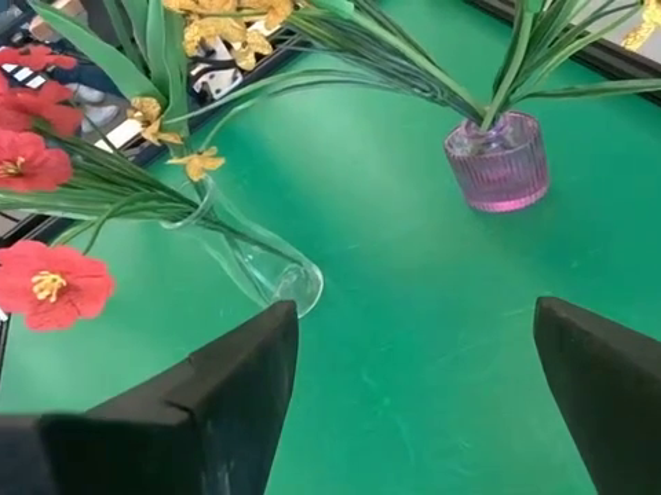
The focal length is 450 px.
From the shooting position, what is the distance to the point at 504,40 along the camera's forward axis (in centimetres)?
45.7

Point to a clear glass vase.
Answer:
[249, 266]

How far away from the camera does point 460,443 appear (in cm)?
27.6

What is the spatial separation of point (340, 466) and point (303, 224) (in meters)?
0.24

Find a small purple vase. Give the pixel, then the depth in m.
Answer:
(497, 164), 0.310 m

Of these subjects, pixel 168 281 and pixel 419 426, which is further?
pixel 168 281

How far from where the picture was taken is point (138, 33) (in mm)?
246

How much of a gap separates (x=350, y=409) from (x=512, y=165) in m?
0.21

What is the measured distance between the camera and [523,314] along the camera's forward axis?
0.30 m

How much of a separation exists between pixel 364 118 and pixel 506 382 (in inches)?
13.34

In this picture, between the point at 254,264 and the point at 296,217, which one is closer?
the point at 254,264

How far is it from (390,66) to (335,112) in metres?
0.28

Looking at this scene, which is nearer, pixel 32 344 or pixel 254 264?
pixel 254 264

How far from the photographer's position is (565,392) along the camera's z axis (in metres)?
0.09

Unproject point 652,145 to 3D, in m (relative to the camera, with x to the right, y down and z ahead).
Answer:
(0.247, -0.079, 0.316)

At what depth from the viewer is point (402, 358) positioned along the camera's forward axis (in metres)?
0.33

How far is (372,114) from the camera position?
0.51 m

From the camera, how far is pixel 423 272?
359 millimetres

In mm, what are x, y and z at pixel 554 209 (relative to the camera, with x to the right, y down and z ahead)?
(174, -29, 329)
